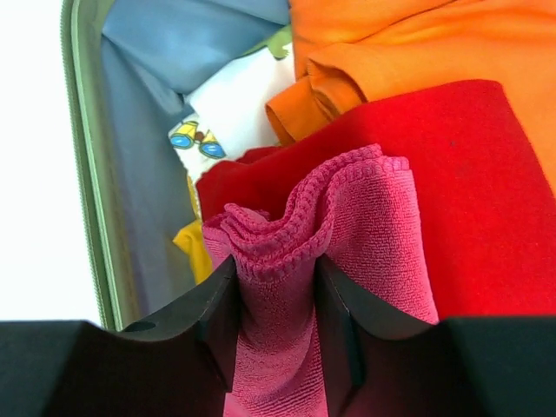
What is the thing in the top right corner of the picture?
It is a piece of bright orange fabric.
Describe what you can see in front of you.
Your dark gripper is pinching a pink piece of fabric with a ribbed edge. Around it are red, orange, yellow, blue and white printed fabrics in a grey-blue container with a green rim. A plain white surface is visible to the left of the container.
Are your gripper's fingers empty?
No, they're holding pink fabric.
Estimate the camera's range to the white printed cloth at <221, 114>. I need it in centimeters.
About 22.2 centimetres from the camera.
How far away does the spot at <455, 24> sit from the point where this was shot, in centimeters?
The depth is 19.5 centimetres.
